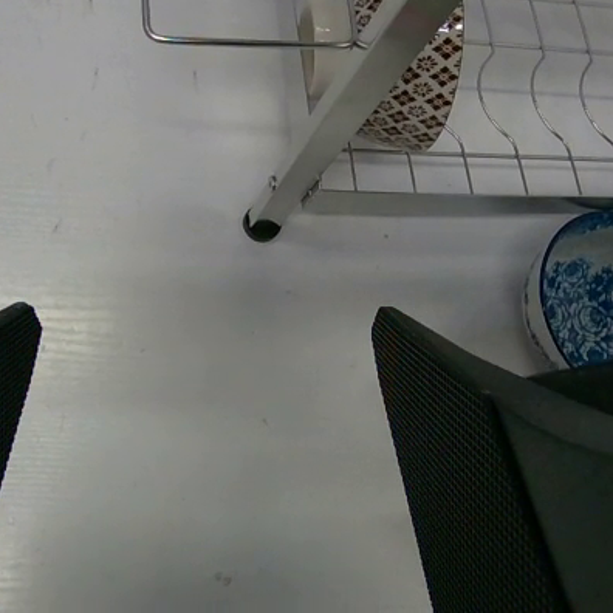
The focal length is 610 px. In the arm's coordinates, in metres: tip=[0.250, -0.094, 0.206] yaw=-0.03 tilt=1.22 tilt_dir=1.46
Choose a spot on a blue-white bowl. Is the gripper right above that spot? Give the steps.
Blue-white bowl: at (612, 288)
Going straight down, the gripper lands at: (138, 389)
Offset right in the image ≈ 0.299 m
Offset up in the image ≈ 0.071 m
Image right, in the arm's axes = (cos(yaw), sin(yaw)) = (cos(-0.03), sin(-0.03)) = (1.000, -0.030)
Image up, in the arm's axes = (-sin(yaw), cos(yaw)) = (0.030, 1.000)
Move = offset right × image right + offset up × image up = 0.299 × (1.000, -0.030) + 0.071 × (0.030, 1.000) = (0.301, 0.062) m
Target = tip + move = (0.250, -0.094) + (0.301, 0.062) = (0.551, -0.032) m
Length of the move = √(0.301² + 0.062²) = 0.307 m
Lined up (within 0.02 m)? 0.307 ≥ 0.02, so no
